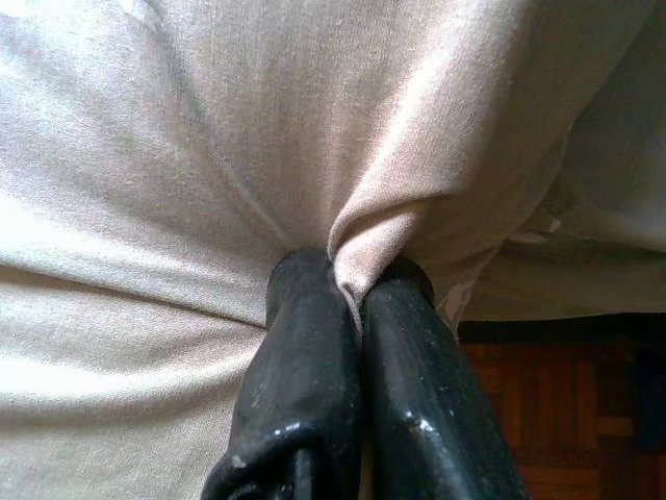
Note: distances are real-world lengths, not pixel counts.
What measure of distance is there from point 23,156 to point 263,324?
0.199 feet

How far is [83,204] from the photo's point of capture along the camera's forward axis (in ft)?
0.290

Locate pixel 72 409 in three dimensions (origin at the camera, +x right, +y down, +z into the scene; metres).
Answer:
(-0.060, 0.038, 0.096)

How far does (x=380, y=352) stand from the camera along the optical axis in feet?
0.206

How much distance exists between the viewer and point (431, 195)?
2.72 inches

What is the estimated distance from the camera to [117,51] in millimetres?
75

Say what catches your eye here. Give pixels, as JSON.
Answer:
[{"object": "wooden floor", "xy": [562, 406]}]

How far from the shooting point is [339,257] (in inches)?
3.10

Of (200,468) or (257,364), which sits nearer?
(257,364)

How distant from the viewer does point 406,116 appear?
7.0 cm

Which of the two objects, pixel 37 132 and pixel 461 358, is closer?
pixel 461 358

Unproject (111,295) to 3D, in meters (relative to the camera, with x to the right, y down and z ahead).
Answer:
(-0.050, 0.011, 0.096)

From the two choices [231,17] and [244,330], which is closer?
[231,17]

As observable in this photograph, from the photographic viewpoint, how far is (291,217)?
0.289ft

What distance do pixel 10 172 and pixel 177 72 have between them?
0.140 feet

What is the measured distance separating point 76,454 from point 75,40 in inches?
3.60

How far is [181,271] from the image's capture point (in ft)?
0.309
